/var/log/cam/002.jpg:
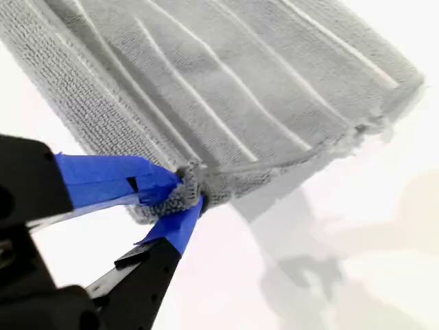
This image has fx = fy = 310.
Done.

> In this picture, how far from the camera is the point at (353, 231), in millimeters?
195
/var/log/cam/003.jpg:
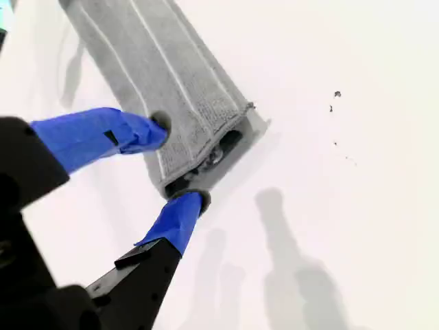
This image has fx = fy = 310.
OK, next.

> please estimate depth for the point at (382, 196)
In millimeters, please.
165
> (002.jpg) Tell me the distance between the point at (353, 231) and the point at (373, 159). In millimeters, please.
47
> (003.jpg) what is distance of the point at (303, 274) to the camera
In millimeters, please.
189
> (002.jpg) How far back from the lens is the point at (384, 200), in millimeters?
183
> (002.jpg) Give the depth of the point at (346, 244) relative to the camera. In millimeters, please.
197
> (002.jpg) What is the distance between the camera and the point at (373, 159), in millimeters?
181
